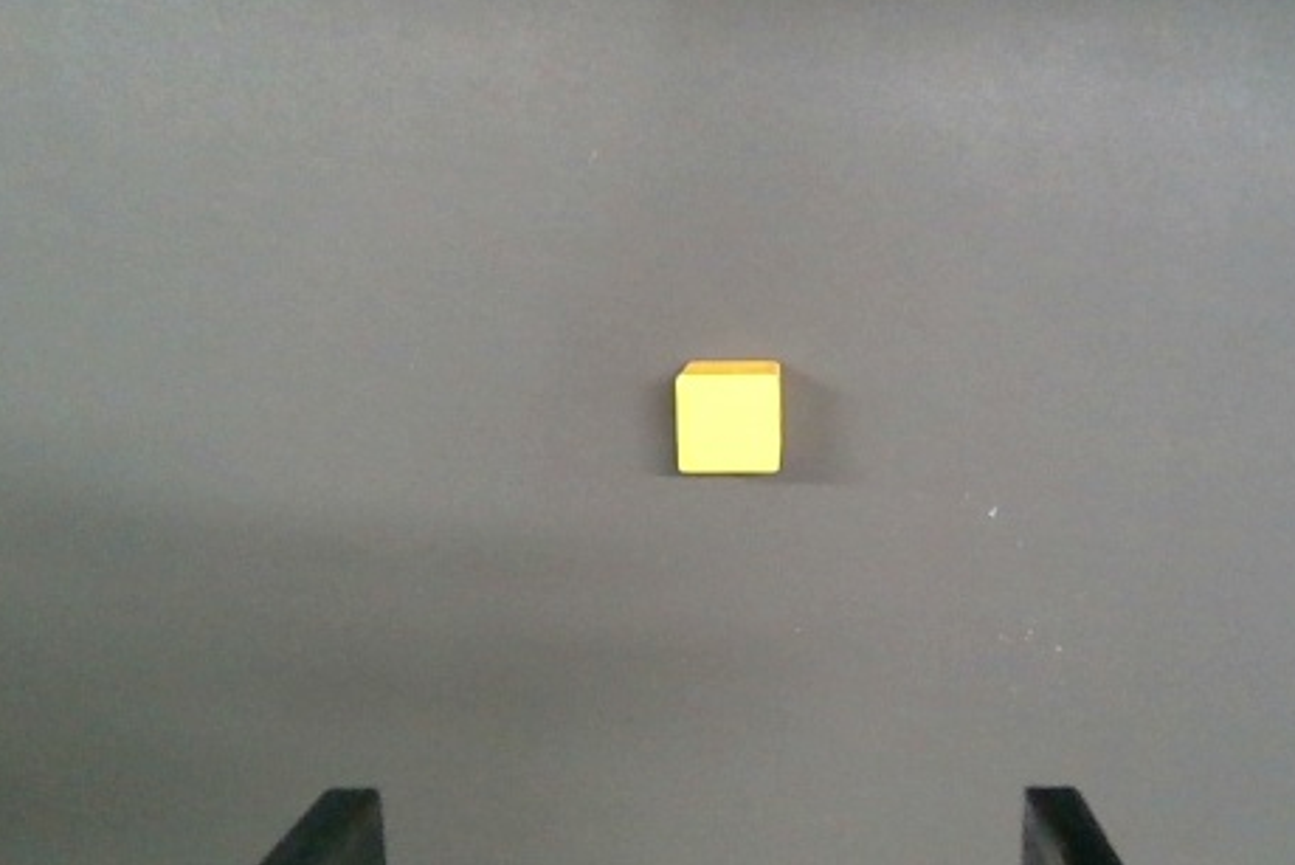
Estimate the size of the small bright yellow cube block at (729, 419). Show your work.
True size ≈ 5.5 cm
Opposite edges: (729, 362), (729, 471)
Size in the image = 471 − 362 = 109 px
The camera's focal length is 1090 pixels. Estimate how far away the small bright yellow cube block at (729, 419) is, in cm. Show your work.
Depth = focal length × true size ÷ size in the image = 1090 × 5.5 ÷ 109 = 55.0 cm
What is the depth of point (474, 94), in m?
0.566
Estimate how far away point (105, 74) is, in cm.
57.3
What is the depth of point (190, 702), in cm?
63.8
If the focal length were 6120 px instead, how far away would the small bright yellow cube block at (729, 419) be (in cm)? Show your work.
Depth = focal length × true size ÷ size in the image = 6120 × 5.5 ÷ 109 = 308.8 cm
